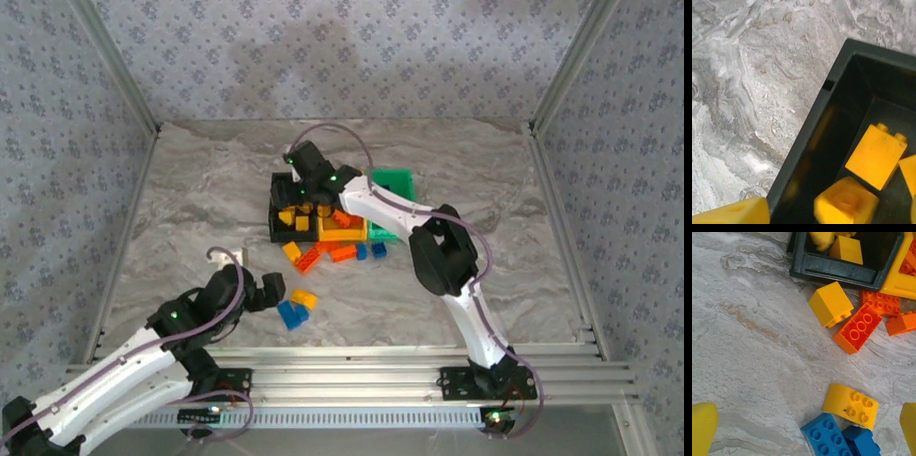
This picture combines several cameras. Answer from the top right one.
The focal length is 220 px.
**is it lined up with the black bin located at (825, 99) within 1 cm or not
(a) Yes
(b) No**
b

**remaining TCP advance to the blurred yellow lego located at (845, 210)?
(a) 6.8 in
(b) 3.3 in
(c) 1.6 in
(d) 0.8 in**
c

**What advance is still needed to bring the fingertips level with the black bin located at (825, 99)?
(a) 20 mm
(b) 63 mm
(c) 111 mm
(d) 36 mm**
b

